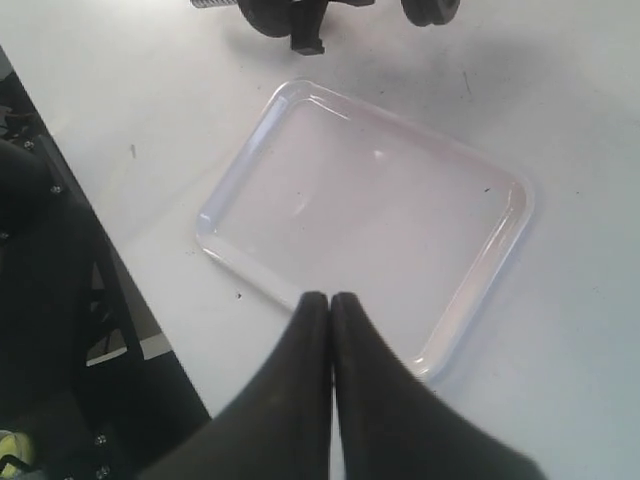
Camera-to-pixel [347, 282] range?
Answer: I'd estimate 16.8 inches.
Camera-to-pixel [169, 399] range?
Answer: I'd estimate 24.3 inches.
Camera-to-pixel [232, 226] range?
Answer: I'd estimate 18.6 inches.
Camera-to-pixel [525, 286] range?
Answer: I'd estimate 15.3 inches.
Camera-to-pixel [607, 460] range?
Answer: I'd estimate 13.2 inches.
